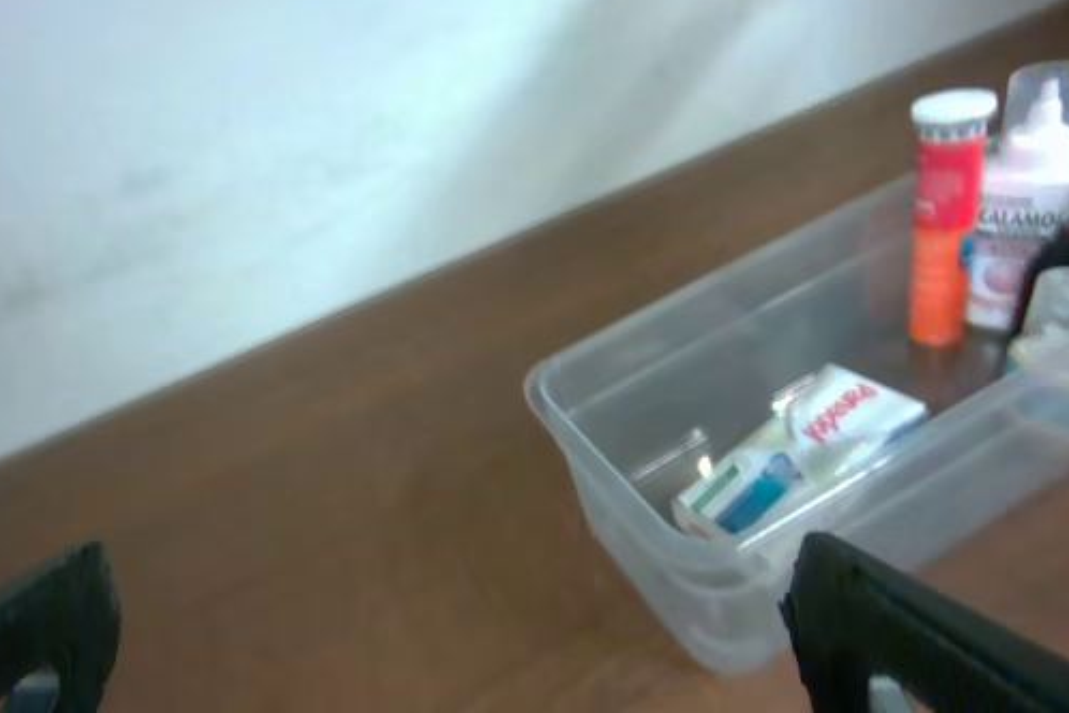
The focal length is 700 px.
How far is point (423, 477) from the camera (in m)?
0.434
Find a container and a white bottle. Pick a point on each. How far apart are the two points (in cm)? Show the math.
Container: at (651, 398), depth ≈ 36.4 cm
White bottle: at (1031, 177), depth ≈ 34.7 cm
Difference in the image plane ≈ 21.9 cm
Depth difference = 36.4 − 34.7 = 1.7 cm
Total distance = √(difference in the image plane² + depth difference²) = √(21.9² + 1.7²) = 22.0 cm
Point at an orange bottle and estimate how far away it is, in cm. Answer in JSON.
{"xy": [952, 114], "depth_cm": 33.5}
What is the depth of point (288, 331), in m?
0.628
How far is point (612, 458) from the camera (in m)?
0.373
